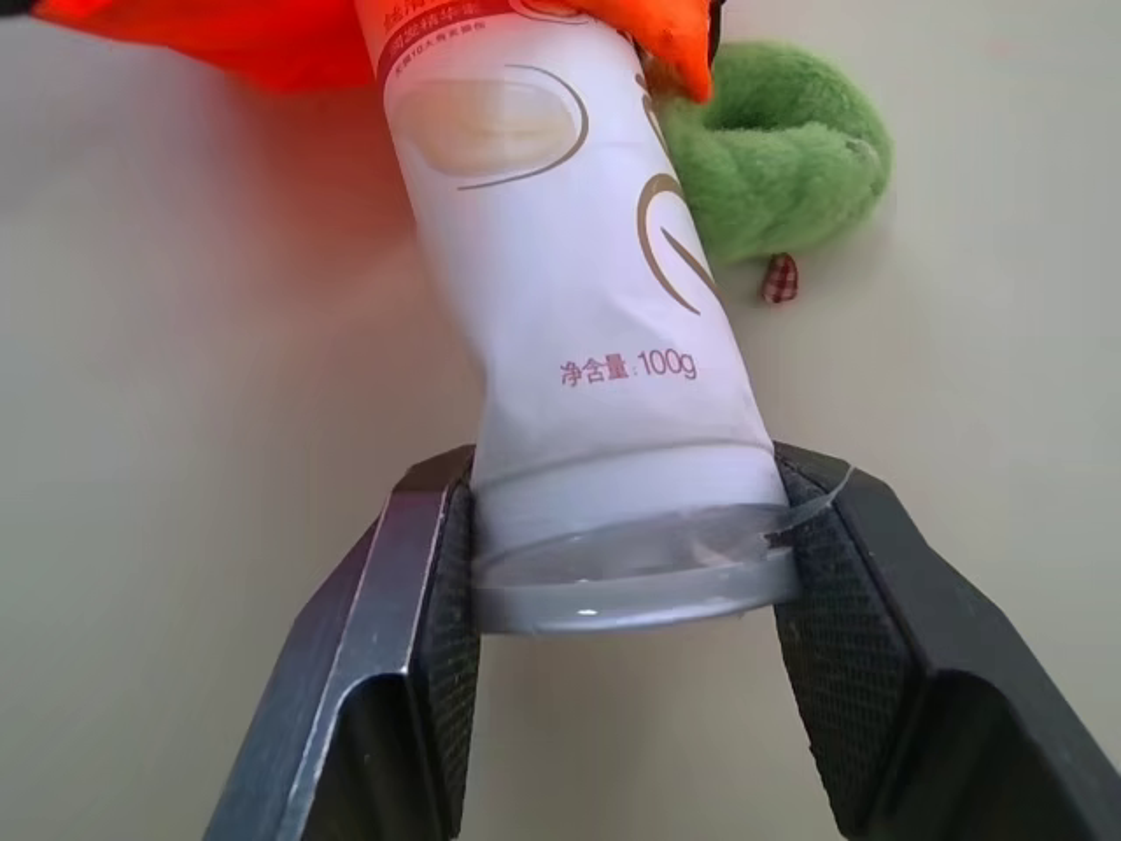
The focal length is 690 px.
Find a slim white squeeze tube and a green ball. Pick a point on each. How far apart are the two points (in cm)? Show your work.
Slim white squeeze tube: at (627, 486), depth ≈ 7.3 cm
Green ball: at (783, 158), depth ≈ 12.9 cm
Offset across the image ≈ 6.7 cm
Depth offset = 12.9 - 7.3 = 5.6 cm
Total distance = √(offset across the image² + depth offset²) = √(6.7² + 5.6²) = 8.7 cm
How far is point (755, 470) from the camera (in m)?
0.078
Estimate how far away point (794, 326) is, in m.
0.140
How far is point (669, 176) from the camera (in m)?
0.100
